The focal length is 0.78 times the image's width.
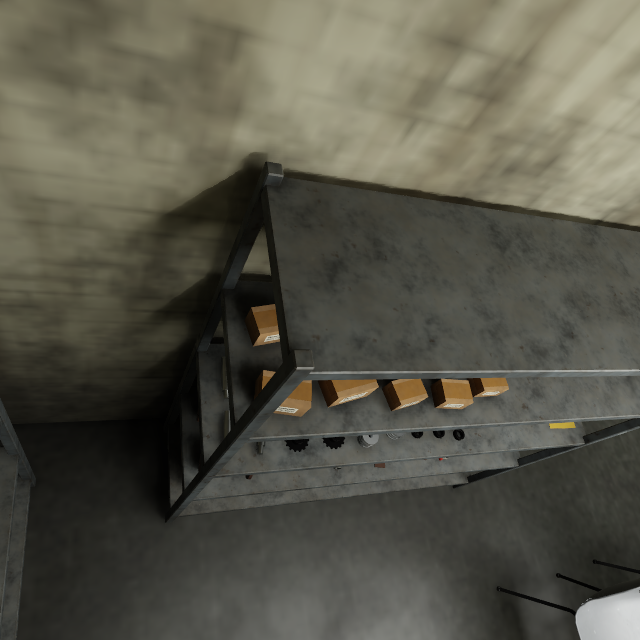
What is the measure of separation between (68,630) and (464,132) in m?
2.216

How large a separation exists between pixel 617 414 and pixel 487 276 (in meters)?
0.902

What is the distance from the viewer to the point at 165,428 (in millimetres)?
2351

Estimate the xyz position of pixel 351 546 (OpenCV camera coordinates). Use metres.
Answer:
(0.155, 1.118, 2.488)

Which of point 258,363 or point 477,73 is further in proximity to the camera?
point 258,363

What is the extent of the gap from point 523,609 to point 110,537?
2124mm

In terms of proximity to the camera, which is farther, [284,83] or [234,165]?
[234,165]

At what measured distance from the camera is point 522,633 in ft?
8.536

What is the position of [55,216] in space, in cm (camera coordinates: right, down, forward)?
(-57.3, -22.4, 109.3)

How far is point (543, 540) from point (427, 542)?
0.781 metres

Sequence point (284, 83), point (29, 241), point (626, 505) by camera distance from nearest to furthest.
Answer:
point (284, 83)
point (29, 241)
point (626, 505)

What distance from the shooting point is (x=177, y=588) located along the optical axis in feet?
7.004

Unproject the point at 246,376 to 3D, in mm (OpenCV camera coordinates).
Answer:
(-179, 138, 1228)

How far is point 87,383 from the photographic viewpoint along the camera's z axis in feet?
6.323

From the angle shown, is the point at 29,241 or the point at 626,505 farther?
the point at 626,505

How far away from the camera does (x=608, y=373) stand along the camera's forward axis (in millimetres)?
1134

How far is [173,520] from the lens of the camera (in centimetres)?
219.5

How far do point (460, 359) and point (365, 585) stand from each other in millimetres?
1887

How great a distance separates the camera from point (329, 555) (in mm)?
2428

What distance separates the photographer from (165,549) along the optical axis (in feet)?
7.172

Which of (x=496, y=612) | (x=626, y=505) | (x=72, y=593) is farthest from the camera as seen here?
(x=626, y=505)

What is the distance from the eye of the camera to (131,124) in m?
0.912

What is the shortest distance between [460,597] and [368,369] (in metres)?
2.240
